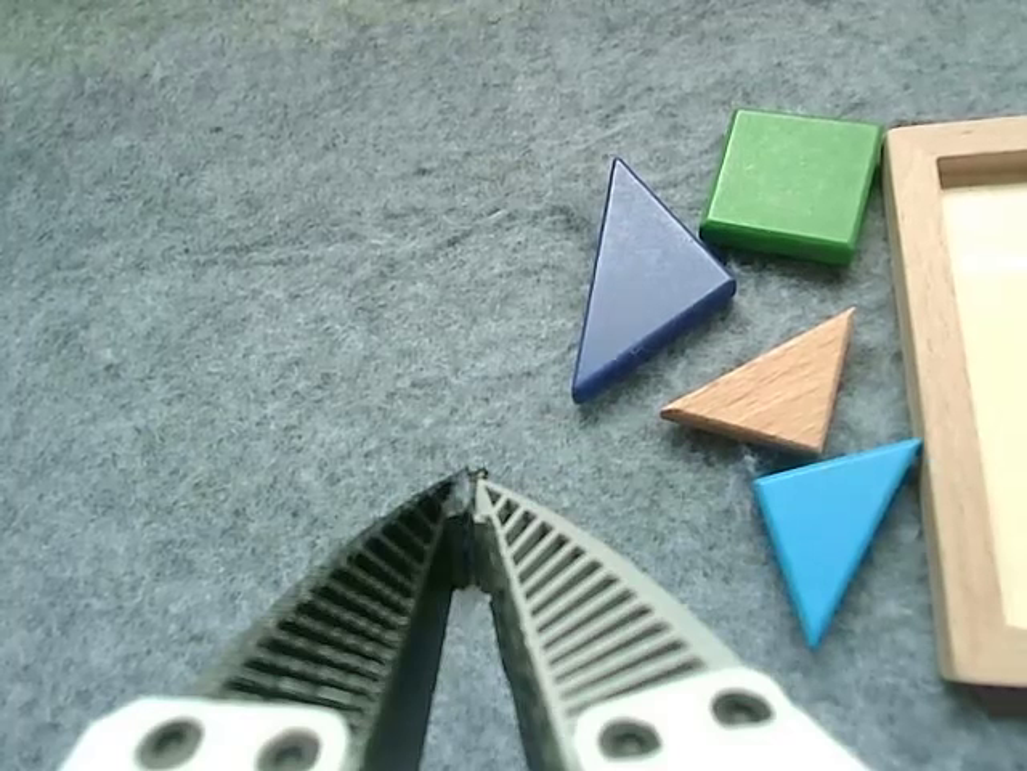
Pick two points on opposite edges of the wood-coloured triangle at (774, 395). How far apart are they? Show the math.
Actual span ~ 2.2 cm
Endpoints: (756, 359), (804, 451)
Span in the image = sqrt((804 - 756)**2 + (451 - 359)**2) = 104 px
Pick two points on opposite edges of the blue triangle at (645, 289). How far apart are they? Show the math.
Actual span ~ 3.1 cm
Endpoints: (592, 280), (725, 304)
Span in the image = sqrt((725 - 592)**2 + (304 - 280)**2) = 135 px
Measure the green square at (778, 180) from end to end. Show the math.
Actual span ~ 3.3 cm
Endpoints: (719, 171), (868, 196)
Span in the image = sqrt((868 - 719)**2 + (196 - 171)**2) = 151 px
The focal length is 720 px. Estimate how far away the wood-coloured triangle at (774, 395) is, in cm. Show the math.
Distance from the camera = focal length * actual span / span in the image = 720 * 2.2 / 104 = 15.2 cm
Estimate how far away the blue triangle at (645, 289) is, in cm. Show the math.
Distance from the camera = focal length * actual span / span in the image = 720 * 3.1 / 135 = 16.5 cm
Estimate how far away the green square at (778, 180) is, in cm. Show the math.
Distance from the camera = focal length * actual span / span in the image = 720 * 3.3 / 151 = 15.7 cm
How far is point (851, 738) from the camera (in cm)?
13.8
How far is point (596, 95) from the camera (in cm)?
20.3
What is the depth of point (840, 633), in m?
0.145
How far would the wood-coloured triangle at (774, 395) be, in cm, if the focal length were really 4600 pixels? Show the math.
Distance from the camera = focal length * actual span / span in the image = 4600 * 2.2 / 104 = 97.3 cm
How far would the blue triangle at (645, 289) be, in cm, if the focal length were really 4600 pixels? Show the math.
Distance from the camera = focal length * actual span / span in the image = 4600 * 3.1 / 135 = 105.6 cm
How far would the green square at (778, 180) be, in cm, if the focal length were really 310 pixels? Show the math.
Distance from the camera = focal length * actual span / span in the image = 310 * 3.3 / 151 = 6.8 cm
